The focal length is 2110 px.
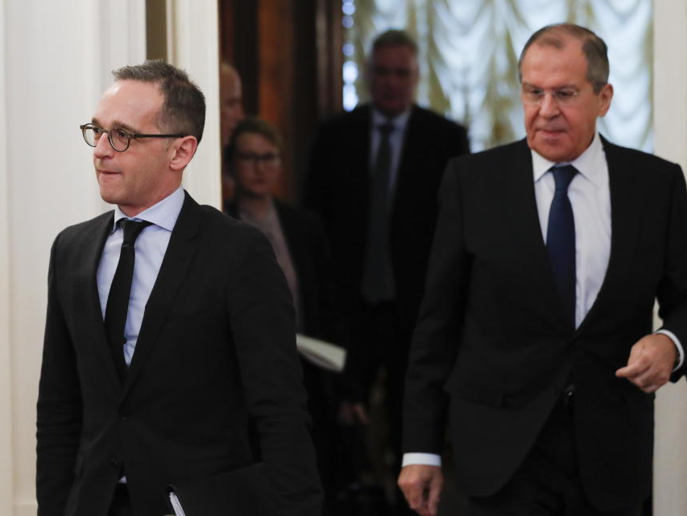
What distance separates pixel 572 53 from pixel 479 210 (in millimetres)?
461

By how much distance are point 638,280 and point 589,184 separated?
11.5 inches

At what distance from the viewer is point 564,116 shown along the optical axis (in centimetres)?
488

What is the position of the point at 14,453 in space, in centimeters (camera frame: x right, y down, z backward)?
(-81, 48, -519)

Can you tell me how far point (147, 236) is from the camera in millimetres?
3963

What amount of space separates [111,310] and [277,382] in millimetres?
335

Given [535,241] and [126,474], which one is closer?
[126,474]

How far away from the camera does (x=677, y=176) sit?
16.6ft

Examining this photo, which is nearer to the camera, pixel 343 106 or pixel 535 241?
pixel 535 241

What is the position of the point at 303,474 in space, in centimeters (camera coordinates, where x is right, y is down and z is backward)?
(-7, 38, -376)

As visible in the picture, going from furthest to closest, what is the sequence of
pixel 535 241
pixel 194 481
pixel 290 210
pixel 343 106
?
pixel 343 106
pixel 290 210
pixel 535 241
pixel 194 481

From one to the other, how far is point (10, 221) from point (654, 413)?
1.71 m

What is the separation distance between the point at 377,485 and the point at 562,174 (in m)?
5.69

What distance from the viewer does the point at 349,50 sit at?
14620 millimetres

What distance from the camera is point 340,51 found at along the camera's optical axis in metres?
14.3

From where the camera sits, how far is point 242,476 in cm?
381

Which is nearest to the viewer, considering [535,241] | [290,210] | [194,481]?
[194,481]

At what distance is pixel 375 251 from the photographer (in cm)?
1014

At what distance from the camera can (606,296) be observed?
15.7 feet

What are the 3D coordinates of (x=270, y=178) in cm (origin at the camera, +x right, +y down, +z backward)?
(-29, -31, -831)

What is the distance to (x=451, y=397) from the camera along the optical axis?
16.8ft

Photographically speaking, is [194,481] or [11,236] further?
[11,236]

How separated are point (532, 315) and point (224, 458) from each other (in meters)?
1.21
